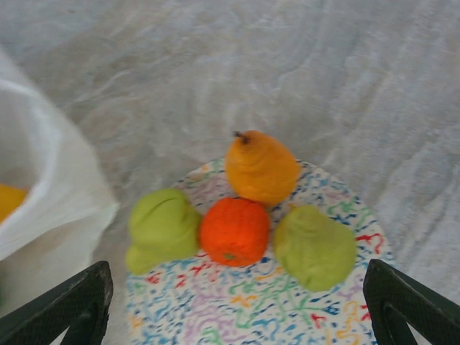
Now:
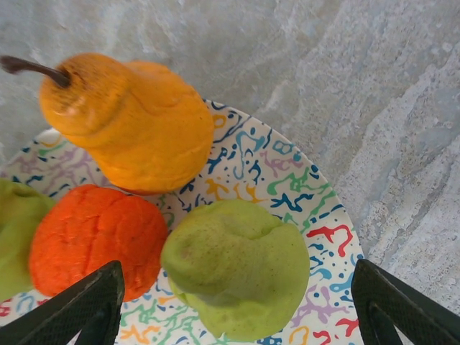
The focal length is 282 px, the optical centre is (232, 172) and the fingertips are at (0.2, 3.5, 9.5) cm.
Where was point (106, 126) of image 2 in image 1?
[259, 162]
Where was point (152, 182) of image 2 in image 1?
[267, 197]
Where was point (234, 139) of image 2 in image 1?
[306, 180]
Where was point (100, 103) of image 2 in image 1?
[259, 151]
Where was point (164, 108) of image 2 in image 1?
[280, 156]
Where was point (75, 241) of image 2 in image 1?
[230, 221]
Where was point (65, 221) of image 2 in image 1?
[223, 211]
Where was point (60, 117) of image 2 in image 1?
[240, 156]
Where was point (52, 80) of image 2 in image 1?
[241, 140]
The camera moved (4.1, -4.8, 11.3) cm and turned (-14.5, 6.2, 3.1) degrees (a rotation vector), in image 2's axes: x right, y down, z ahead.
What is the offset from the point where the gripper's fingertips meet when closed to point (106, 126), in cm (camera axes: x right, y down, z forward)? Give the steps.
In image 1: (259, 162)
Lens distortion: small
Without the rotation = (259, 162) rotated by (14.5, -6.2, -3.1) degrees = (226, 88)
Parallax in x = 226 - 106 = 120 px
Pixels from centre = 226 - 232 = -6 px
Depth = (focal length * move right - pixels from centre * move ahead) / parallax = (282 * 4.1 - (-6) * 11.3) / 120 = (1156.2 - (-67.8)) / 120 = 1224 / 120 = 10.2 cm
Right of the camera = (x - centre x) * depth / focal length = (106 - 232) * 10.2 / 282 = -4.6 cm
Down from the camera = (y - centre y) * depth / focal length = (126 - 172) * 10.2 / 282 = -1.7 cm
From the fingertips = (right, down, depth) - fingertips = (-4.6, -1.7, 10.2) - (0.2, 3.5, 9.5) = (-4.8, -5.2, 0.7) cm
If I closed now, would that point be between the fingertips? no
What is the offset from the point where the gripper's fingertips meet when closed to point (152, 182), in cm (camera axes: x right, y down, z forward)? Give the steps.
In image 1: (267, 197)
Lens distortion: small
Without the rotation = (267, 197) rotated by (14.5, -6.2, -3.1) degrees = (236, 124)
Parallax in x = 236 - 152 = 84 px
Pixels from centre = 236 - 232 = 4 px
Depth = (focal length * move right - pixels from centre * move ahead) / parallax = (282 * 4.1 - 4 * 11.3) / 84 = (1156.2 - 45.2) / 84 = 1111 / 84 = 13.2 cm
Right of the camera = (x - centre x) * depth / focal length = (152 - 232) * 13.2 / 282 = -3.7 cm
Down from the camera = (y - centre y) * depth / focal length = (182 - 172) * 13.2 / 282 = 0.5 cm
From the fingertips = (right, down, depth) - fingertips = (-3.7, 0.5, 13.2) - (0.2, 3.5, 9.5) = (-3.9, -3.0, 3.7) cm
If I closed now, would that point be between the fingertips? no
